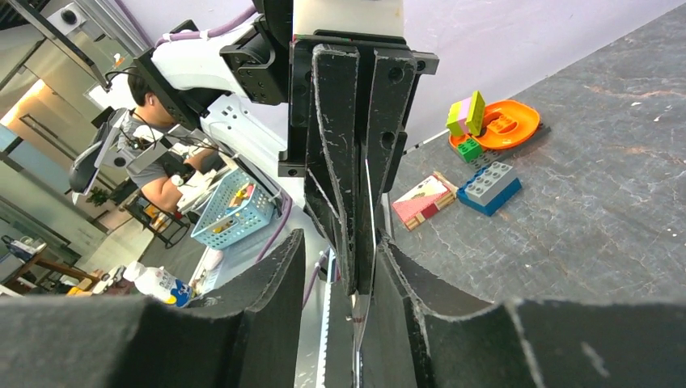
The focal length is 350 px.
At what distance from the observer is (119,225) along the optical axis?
15.014ft

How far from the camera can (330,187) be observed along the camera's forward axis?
0.203m

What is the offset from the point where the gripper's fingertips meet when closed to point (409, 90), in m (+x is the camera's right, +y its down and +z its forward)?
(0.036, -0.069, 0.026)

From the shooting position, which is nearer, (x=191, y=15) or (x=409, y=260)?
(x=409, y=260)

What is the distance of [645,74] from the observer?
0.502 metres

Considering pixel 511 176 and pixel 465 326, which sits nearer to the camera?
pixel 465 326

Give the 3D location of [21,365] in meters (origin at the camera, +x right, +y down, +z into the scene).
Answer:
(-0.028, 0.015, 0.030)

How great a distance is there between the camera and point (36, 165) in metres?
4.276

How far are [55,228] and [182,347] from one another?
5.505 meters

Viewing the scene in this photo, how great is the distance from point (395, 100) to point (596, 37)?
0.718 metres

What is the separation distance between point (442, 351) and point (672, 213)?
438 mm

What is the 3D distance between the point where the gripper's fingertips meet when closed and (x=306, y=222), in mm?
631

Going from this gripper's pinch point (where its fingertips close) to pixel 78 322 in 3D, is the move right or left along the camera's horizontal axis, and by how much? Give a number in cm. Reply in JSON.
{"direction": "left", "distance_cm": 2.3}

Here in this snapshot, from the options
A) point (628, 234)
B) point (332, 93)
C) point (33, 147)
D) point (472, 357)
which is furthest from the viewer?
point (33, 147)

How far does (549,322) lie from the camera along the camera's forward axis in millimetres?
32

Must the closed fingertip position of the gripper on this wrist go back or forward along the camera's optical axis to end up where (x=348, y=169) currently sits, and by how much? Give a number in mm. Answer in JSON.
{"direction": "forward", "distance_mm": 29}

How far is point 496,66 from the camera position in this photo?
2.307 feet

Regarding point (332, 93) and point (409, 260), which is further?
point (332, 93)

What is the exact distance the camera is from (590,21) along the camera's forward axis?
0.649 metres

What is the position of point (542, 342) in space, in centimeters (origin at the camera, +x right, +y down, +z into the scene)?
(1.8, 1.3, 3.1)

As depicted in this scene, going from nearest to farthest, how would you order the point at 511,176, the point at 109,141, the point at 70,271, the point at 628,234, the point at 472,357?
the point at 472,357 → the point at 628,234 → the point at 511,176 → the point at 109,141 → the point at 70,271

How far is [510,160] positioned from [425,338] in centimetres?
55.7

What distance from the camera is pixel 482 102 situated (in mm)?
614

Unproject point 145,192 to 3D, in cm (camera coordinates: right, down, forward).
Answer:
(-81.2, -1.0, 144.1)

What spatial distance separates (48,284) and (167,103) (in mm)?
4684

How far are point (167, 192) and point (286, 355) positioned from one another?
1.510 meters

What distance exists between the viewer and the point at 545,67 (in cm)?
69.9
